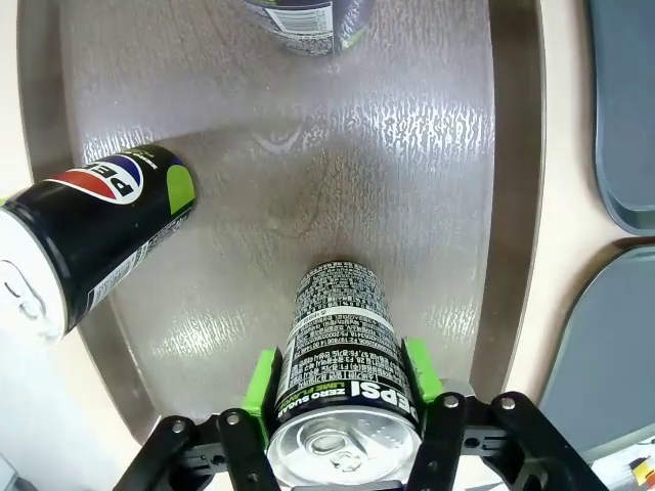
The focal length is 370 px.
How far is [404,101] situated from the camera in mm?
176

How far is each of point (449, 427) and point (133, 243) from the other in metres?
0.127

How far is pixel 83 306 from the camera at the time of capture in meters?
0.104

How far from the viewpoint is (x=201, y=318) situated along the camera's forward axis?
0.231 meters

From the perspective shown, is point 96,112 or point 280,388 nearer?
point 280,388

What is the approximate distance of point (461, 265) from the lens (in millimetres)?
211

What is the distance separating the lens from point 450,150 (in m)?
0.185

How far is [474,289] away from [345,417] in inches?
5.93

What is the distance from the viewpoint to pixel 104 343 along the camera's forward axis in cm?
23.0

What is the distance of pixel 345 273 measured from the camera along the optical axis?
17.7 centimetres

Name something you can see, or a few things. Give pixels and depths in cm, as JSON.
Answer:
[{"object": "dark Pepsi can", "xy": [338, 384], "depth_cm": 10.4}]

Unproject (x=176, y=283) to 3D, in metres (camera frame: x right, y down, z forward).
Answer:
(-0.095, 0.021, 0.221)

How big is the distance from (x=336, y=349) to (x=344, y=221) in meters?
0.096

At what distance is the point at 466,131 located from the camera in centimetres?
18.1

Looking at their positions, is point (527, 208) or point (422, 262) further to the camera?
point (422, 262)

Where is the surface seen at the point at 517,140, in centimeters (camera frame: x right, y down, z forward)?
(10.1, -5.9, 17.4)

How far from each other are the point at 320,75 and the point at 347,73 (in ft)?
0.044

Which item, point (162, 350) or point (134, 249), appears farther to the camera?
point (162, 350)
